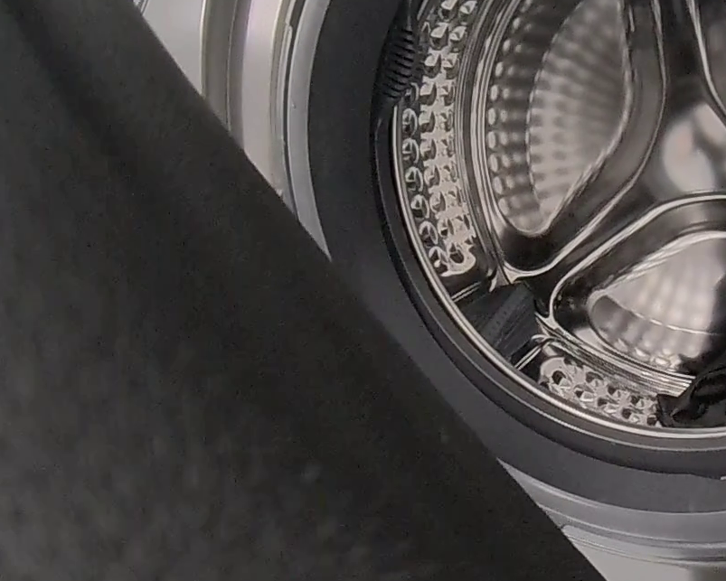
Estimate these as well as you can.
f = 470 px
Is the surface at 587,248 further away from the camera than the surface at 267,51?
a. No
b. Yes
b
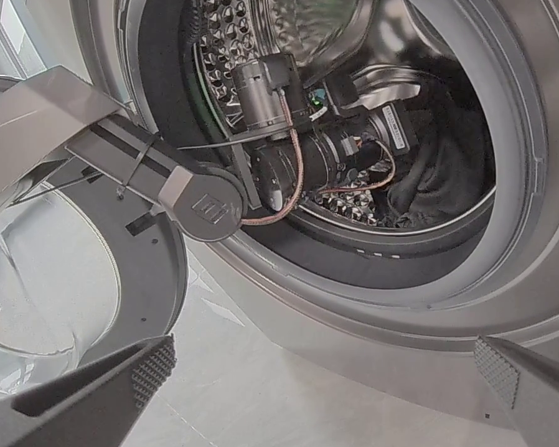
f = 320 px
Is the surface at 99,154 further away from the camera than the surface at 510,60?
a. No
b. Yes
b
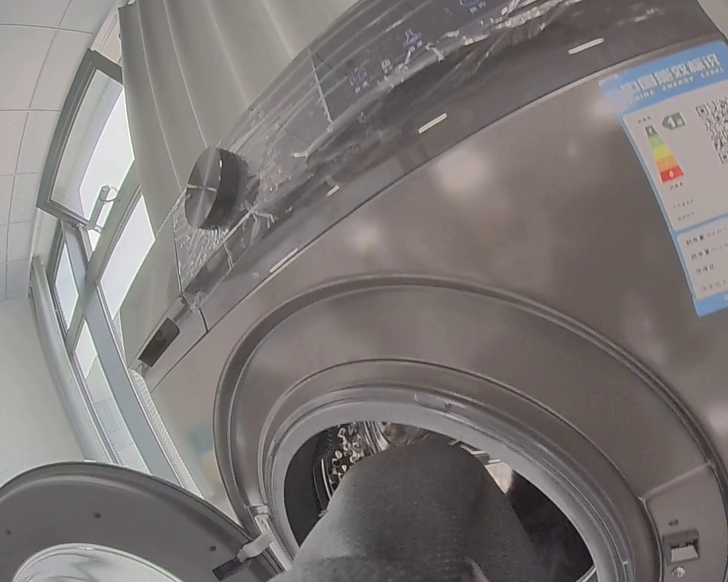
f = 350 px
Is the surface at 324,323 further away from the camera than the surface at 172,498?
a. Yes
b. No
b
